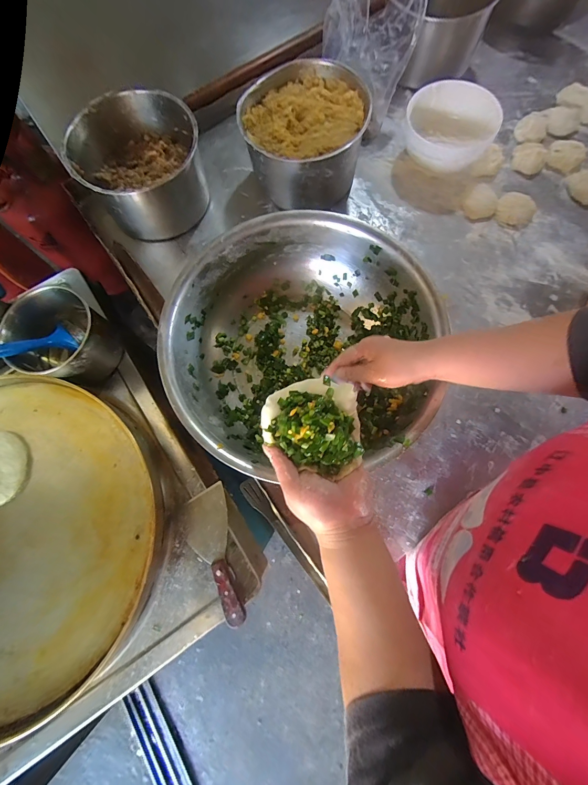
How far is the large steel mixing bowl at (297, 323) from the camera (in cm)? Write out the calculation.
Edge pixels: (158, 331), (450, 331)
Physical size ≈ 44.1 cm
Apparent size = 450 - 158 = 292 px
Focal length ≈ 330 px
Depth = focal length · physical size / apparent size = 330 · 44.1 / 292 = 49.8 cm
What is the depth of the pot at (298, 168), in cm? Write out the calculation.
Edge pixels: (303, 59), (303, 209)
Physical size ≈ 26.8 cm
Apparent size = 209 - 59 = 150 px
Depth = focal length · physical size / apparent size = 330 · 26.8 / 150 = 59.0 cm
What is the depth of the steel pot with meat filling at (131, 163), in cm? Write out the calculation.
Edge pixels: (141, 89), (141, 241)
Physical size ≈ 27.0 cm
Apparent size = 241 - 89 = 152 px
Depth = focal length · physical size / apparent size = 330 · 27.0 / 152 = 58.6 cm
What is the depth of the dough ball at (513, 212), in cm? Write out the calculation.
Edge pixels: (495, 210), (536, 210)
Physical size ≈ 7.6 cm
Apparent size = 536 - 495 = 41 px
Depth = focal length · physical size / apparent size = 330 · 7.6 / 41 = 61.2 cm
